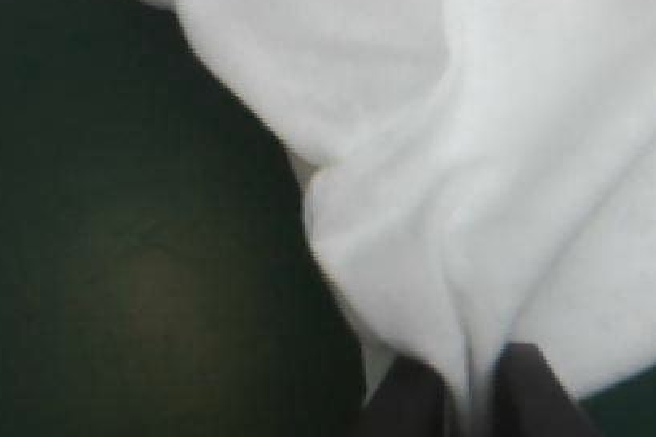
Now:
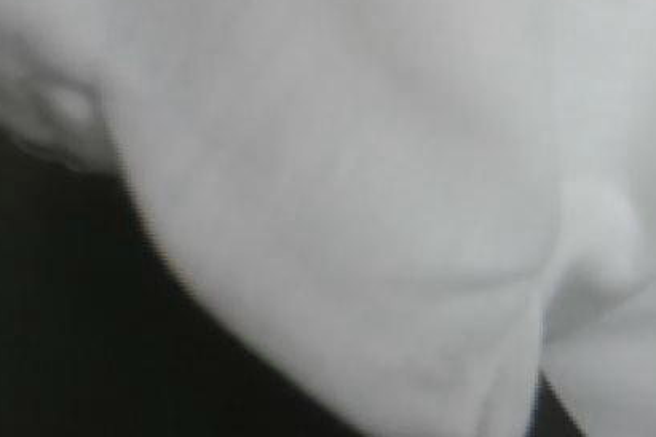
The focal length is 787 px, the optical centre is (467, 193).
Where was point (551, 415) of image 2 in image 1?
on the gripper
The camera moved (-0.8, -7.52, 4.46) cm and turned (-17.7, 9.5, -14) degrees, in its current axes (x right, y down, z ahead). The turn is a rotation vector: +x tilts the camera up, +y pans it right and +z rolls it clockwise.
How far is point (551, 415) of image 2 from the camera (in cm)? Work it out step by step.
In image 1: it moves with the camera, so can't triangulate
Depth ≈ 9.4 cm
